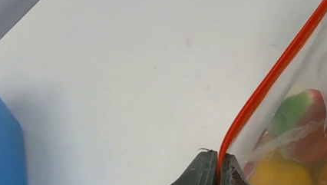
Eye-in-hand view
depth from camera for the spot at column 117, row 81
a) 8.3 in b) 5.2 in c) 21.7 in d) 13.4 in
c) 21.7 in
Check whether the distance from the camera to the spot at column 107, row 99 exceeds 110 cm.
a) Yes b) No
b) No
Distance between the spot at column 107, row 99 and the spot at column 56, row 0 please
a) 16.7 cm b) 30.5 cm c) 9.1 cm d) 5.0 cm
b) 30.5 cm
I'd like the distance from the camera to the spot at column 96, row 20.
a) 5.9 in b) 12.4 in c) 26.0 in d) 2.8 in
c) 26.0 in
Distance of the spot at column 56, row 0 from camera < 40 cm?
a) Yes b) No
b) No
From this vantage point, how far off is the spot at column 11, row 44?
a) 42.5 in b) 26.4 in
b) 26.4 in
